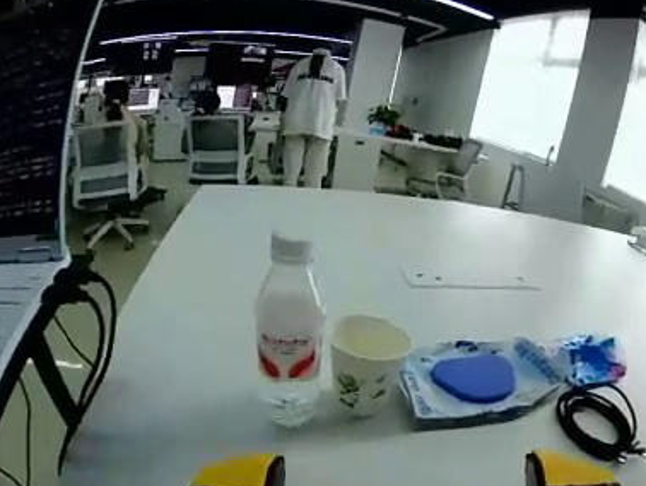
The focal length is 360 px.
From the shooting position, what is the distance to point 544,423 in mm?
302

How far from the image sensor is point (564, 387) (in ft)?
1.164

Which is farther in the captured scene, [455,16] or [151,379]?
[455,16]

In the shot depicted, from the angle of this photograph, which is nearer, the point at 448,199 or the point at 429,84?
the point at 448,199

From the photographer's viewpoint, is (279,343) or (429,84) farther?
(429,84)

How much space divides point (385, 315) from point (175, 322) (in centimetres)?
28.9

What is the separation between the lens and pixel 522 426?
0.301 metres

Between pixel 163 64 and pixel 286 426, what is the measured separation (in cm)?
348.4

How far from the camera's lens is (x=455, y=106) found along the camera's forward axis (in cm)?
489.4

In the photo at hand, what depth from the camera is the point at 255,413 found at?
31.5cm

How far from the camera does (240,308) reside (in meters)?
0.481

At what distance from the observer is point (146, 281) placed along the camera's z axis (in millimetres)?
528

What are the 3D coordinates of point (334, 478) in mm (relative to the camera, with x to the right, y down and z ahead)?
(0, 191, 252)

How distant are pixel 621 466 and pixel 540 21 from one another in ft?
15.246

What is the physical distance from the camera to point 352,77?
583.1cm

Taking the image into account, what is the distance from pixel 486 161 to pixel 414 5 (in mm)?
3029

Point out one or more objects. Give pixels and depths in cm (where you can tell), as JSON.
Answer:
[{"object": "flat white sheet", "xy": [470, 279], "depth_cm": 62.6}, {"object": "blue disc", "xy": [474, 379], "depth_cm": 35.6}, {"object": "paper cup", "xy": [366, 363], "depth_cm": 28.2}, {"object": "clear water bottle", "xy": [289, 331]}]

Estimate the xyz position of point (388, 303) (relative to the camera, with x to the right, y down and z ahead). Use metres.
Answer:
(0.097, 0.090, 0.525)
